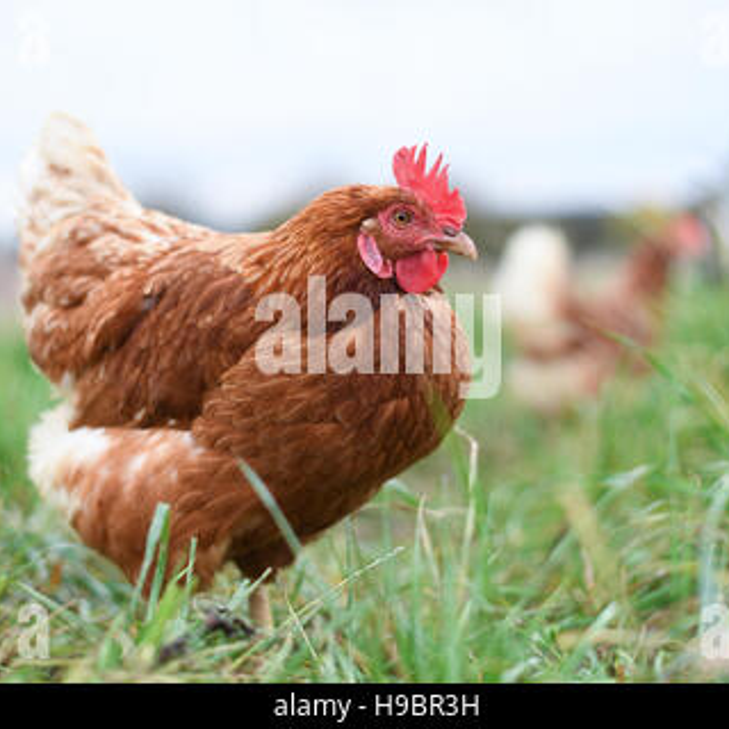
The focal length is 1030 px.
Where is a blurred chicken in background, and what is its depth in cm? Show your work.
Pixel: (584, 308)
Edge pixels: (506, 377), (695, 217)
Size in pixels = sqrt((695 - 506)^2 + (377 - 217)^2) = 248 px
Physical size: about 41.1 cm
Distance = focal length * physical size / size in pixels = 1030 * 41.1 / 248 = 170.7 cm
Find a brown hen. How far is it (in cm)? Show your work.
Pixel: (210, 347)
Edge pixels: (37, 361), (465, 351)
Size in pixels = sqrt((465 - 37)^2 + (361 - 351)^2) = 428 px
Physical size: about 28.8 cm
Distance = focal length * physical size / size in pixels = 1030 * 28.8 / 428 = 69.3 cm
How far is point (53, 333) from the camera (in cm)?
80.7
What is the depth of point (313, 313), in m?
0.671
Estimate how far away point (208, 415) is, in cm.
68.8
